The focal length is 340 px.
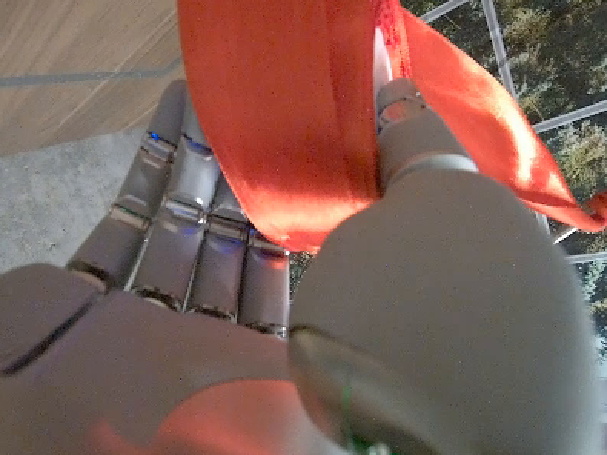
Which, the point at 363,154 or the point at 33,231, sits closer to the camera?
the point at 363,154

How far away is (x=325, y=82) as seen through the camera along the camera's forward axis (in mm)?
83

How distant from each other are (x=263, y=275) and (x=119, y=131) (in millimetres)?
648

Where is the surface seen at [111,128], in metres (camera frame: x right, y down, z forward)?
(-0.347, -0.165, 0.578)

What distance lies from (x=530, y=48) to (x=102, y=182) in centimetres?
69.0

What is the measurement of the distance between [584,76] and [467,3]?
17.7 cm

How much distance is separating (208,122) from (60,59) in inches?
12.38

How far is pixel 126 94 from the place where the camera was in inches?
18.43

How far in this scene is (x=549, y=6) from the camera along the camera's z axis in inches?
19.49

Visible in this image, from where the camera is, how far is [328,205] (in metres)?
0.093

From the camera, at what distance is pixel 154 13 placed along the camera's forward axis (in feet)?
1.016

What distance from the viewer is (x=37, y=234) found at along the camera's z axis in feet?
1.542

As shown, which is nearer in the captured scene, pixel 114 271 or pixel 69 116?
pixel 114 271

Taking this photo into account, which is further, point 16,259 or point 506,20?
point 506,20

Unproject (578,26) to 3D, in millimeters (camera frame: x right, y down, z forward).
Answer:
(348, -238, 489)

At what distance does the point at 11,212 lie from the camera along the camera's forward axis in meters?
0.446

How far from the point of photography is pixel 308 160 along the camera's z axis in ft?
0.294

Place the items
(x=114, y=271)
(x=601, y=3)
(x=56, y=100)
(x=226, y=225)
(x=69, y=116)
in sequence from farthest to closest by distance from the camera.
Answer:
(x=601, y=3), (x=69, y=116), (x=56, y=100), (x=226, y=225), (x=114, y=271)

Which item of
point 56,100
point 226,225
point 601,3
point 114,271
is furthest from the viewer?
point 601,3

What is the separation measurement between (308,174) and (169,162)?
0.162ft

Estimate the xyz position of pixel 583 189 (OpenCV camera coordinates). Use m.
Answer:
(0.396, -0.050, 0.545)

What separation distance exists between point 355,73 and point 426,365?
0.068 metres

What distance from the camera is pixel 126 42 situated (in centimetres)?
33.1
